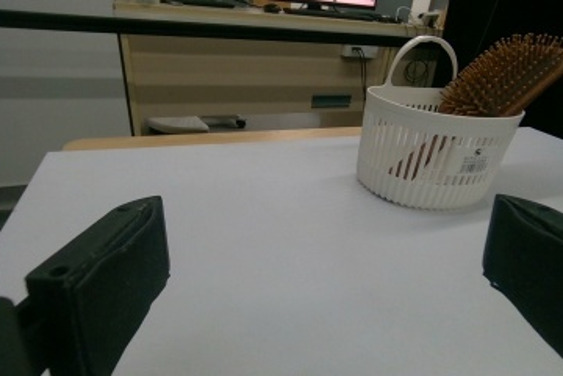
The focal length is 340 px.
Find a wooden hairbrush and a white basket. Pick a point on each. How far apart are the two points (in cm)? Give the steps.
Wooden hairbrush: at (515, 71), depth: about 34.8 cm
White basket: at (432, 152), depth: about 31.5 cm
Gap in the image plane: about 13.3 cm
Depth gap = 34.8 - 31.5 = 3.3 cm
Straight-line distance = sqrt(gap in the image plane^2 + depth gap^2) = sqrt(13.3^2 + 3.3^2) = 13.7 cm
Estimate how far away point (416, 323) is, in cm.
22.0
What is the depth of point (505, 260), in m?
0.084
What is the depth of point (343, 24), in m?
1.450
